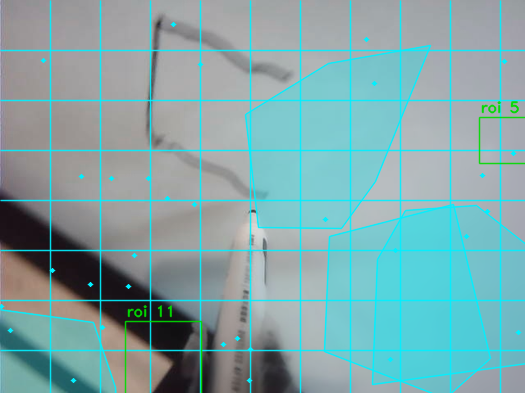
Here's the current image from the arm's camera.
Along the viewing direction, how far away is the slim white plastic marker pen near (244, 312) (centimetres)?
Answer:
~10.4 centimetres.
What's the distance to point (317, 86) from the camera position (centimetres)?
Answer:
~15.9 centimetres.
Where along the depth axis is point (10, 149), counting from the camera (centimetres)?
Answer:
~29.7 centimetres.
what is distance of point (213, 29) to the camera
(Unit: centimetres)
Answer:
~16.9 centimetres.
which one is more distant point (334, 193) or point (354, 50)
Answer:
Point (334, 193).
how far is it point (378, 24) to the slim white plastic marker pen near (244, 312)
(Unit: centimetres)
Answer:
~11.2 centimetres.
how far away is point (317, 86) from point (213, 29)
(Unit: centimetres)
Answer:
~5.5 centimetres.
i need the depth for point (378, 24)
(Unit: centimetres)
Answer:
~13.7 centimetres.
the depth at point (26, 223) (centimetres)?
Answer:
~32.4 centimetres.
